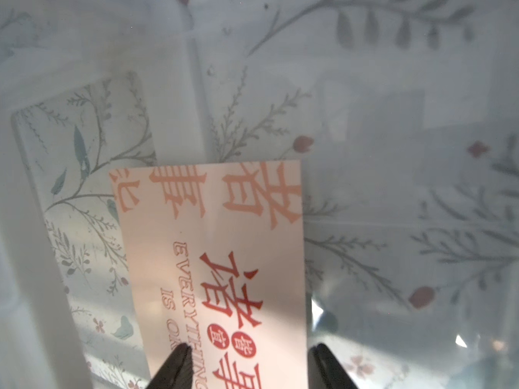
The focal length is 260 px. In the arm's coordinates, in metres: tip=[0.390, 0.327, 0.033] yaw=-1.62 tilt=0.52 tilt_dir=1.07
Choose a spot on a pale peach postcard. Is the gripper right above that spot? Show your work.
Pale peach postcard: at (212, 221)
Spot straight below the gripper: (269, 336)
Offset right in the picture ≈ -0.025 m
Offset up in the picture ≈ 0.043 m
Picture right, in the arm's axes = (cos(yaw), sin(yaw)) = (cos(-1.62), sin(-1.62)) = (-0.049, -0.999)
Picture up, in the arm's axes = (-sin(yaw), cos(yaw)) = (0.999, -0.049)
Move = offset right × picture right + offset up × picture up = -0.025 × (-0.049, -0.999) + 0.043 × (0.999, -0.049) = (0.044, 0.023) m
Goal = tip + move = (0.390, 0.327) + (0.044, 0.023) = (0.434, 0.350) m
Distance to move = √(0.044² + 0.023²) = 0.050 m
Lined up (within 0.02 m)? 0.050 ≥ 0.02, so no
